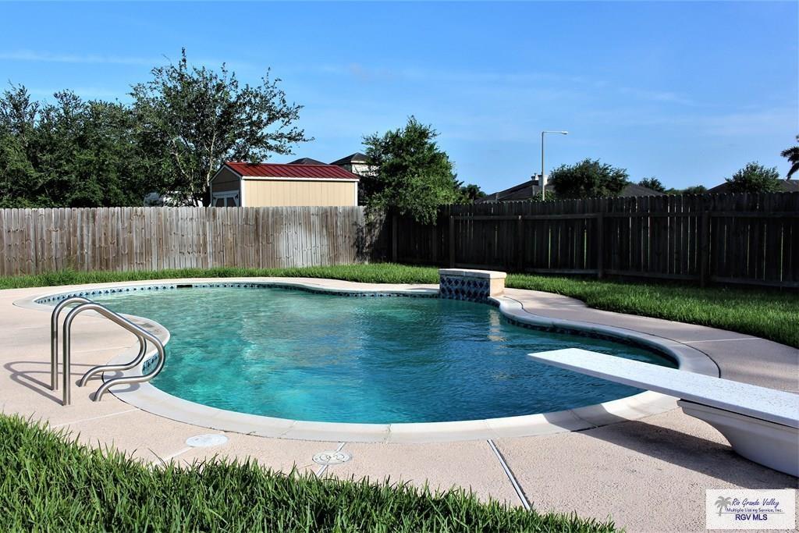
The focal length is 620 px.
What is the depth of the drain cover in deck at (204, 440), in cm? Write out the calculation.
Endpoints: (185, 442), (228, 438)
True span ≈ 27.4 cm
Span in the image = √((228 − 185)² + (442 − 438)²) = 43 px
Depth = focal length × true span ÷ span in the image = 620 × 27.4 ÷ 43 = 395.1 cm
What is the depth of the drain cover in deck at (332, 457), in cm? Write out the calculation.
Endpoints: (312, 459), (351, 456)
True span ≈ 23.6 cm
Span in the image = √((351 − 312)² + (459 − 456)²) = 39 px
Depth = focal length × true span ÷ span in the image = 620 × 23.6 ÷ 39 = 375.2 cm
